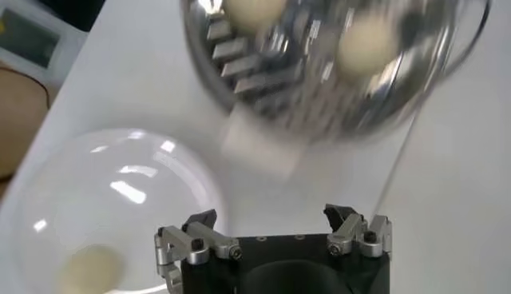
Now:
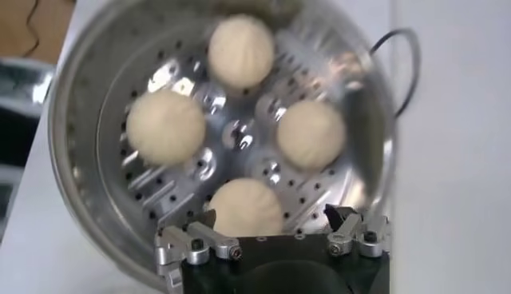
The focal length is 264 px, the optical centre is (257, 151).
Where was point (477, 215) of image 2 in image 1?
[468, 190]
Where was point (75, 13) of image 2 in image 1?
out of view
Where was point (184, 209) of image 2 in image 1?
[248, 70]
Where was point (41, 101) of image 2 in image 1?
out of view
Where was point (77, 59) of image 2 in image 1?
out of view
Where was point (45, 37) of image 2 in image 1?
out of view
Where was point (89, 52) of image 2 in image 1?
out of view
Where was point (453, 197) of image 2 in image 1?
[455, 169]
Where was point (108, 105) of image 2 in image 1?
out of view
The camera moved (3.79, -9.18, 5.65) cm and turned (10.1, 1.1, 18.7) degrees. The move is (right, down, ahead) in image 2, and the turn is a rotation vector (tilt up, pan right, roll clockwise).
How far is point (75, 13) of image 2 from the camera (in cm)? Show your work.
Match in image 1: out of view, so can't triangulate
Depth by eye: about 43.5 cm
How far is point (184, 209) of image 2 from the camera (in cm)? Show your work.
Match in image 1: (248, 70)
Lens distortion: small
With the camera's turn undone = (248, 70) rotated by (-10.1, -1.1, -18.7) degrees = (226, 126)
Shift in y = 126 - 209 = -83 px
Pixels from centre = 126 - 151 = -25 px
Depth = (focal length * move down - pixels from centre * move ahead) / shift = (264 * (-9.18) - (-25) * 5.65) / (-83) = (-2423.52 - (-141.25)) / (-83) = -2282.27 / (-83) = 27.5 cm
